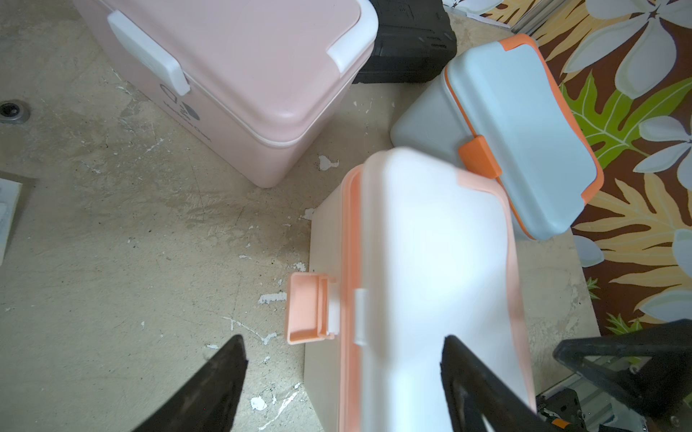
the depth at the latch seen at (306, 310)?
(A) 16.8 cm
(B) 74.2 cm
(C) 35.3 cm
(A)

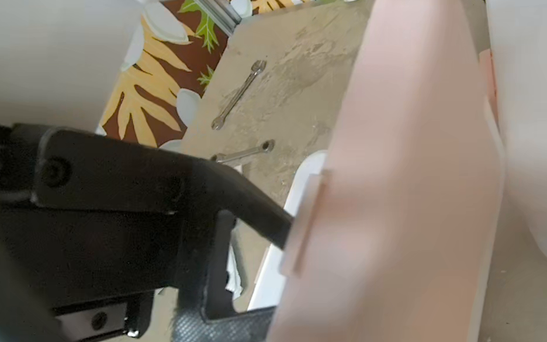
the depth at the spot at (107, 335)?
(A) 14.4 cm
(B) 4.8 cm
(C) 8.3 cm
(A)

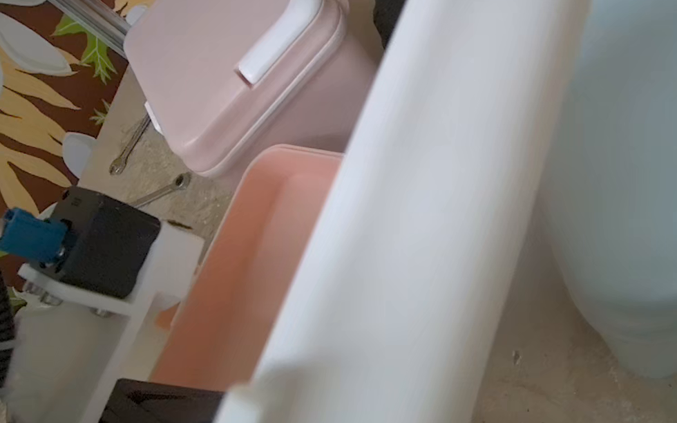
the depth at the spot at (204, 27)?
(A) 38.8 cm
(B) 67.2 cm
(A)

